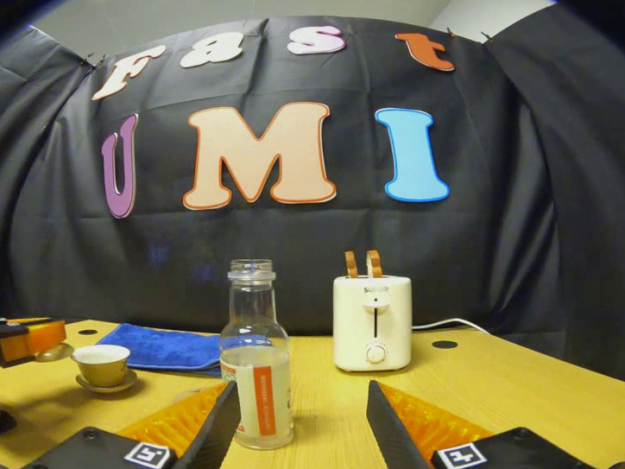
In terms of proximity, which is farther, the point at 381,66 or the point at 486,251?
the point at 381,66

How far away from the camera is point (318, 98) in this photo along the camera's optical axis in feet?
2.20

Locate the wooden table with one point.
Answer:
[534, 398]

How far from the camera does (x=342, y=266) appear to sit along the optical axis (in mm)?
627

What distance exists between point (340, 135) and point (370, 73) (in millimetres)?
292

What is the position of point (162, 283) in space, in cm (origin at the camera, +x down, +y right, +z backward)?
(13.7, -39.6, -63.7)

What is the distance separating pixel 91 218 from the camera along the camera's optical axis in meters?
0.62

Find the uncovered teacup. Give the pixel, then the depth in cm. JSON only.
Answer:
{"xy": [101, 364], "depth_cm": 23.1}

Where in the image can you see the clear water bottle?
(258, 364)

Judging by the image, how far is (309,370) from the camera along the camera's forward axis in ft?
1.35

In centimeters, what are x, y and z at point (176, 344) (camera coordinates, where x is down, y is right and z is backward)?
(22.2, -25.3, -42.4)

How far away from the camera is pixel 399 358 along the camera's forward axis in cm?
37.3

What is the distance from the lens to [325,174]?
0.64 meters

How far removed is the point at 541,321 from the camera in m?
0.53

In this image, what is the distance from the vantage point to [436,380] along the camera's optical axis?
324mm

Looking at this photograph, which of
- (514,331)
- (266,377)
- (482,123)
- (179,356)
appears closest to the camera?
(266,377)

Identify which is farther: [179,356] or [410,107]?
[410,107]

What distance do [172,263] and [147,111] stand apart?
0.56 meters

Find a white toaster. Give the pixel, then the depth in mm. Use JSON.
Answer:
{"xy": [372, 322], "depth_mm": 385}

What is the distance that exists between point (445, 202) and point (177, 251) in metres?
0.69

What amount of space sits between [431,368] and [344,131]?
623 mm
